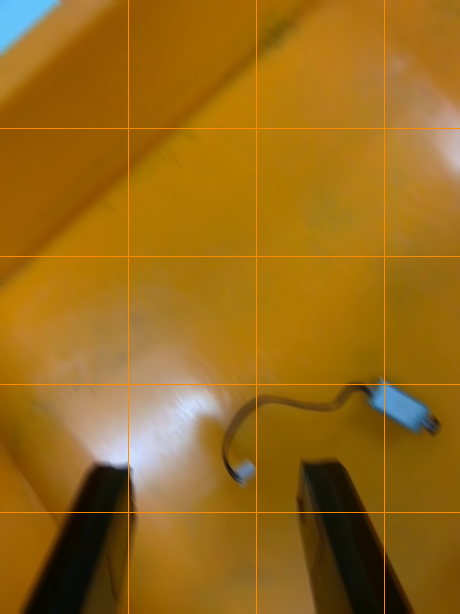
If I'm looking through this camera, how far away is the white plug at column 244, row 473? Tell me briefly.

I'd estimate 6.0 in.

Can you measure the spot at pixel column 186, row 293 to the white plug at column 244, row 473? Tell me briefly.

It's about 3.1 in.

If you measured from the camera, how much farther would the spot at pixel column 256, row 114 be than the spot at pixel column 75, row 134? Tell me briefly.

Around 1.1 in, I think.

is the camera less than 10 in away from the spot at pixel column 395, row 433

Yep

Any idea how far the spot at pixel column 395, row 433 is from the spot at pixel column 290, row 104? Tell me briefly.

Somewhere around 6.0 in.

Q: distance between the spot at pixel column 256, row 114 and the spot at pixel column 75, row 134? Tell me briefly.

Straight line: 3.3 in.

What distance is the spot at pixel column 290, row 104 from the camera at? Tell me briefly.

7.0 in from the camera.

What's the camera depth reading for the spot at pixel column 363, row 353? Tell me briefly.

That's 6.1 in.

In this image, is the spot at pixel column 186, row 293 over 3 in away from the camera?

Yep

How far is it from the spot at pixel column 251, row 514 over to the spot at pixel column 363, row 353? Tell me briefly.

Around 3.1 in, point to point.

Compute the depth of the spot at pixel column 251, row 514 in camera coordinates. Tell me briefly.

That's 5.9 in.

